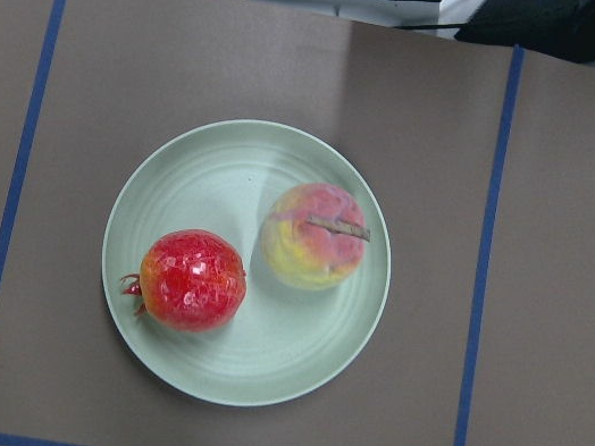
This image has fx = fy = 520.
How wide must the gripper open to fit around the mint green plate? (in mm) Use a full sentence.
The real width of the mint green plate is roughly 227 millimetres.
